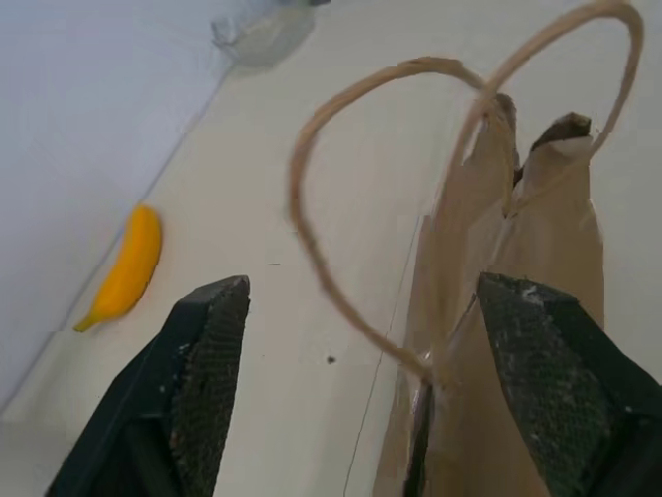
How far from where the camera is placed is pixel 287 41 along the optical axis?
63.1 cm

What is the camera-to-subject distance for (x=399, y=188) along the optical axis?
0.366 meters

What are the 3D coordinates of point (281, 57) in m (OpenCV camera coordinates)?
(-0.080, -0.301, 0.642)

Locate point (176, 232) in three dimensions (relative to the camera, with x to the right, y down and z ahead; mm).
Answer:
(-185, -20, 485)

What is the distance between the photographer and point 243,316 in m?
0.101

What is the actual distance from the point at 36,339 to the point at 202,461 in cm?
51.8

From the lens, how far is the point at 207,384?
0.072m

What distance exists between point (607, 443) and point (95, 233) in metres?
0.588

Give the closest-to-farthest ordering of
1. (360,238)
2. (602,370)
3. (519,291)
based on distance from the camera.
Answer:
(602,370) → (519,291) → (360,238)

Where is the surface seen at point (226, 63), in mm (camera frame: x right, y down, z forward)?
(-183, -318, 700)

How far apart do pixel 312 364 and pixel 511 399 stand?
9.07 inches

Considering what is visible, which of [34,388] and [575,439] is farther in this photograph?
[34,388]

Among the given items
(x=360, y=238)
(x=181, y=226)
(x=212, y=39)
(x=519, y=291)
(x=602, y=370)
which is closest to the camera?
(x=602, y=370)

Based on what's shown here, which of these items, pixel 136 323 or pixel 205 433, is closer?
pixel 205 433

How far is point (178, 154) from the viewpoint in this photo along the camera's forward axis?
60.8 cm

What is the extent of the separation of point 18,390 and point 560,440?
0.554m

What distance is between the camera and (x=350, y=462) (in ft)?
0.833

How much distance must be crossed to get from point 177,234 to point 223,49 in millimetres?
339

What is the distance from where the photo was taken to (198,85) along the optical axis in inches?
26.02

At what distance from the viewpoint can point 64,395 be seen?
0.408 meters

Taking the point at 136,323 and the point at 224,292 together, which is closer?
the point at 224,292

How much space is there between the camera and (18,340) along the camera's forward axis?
0.456 m
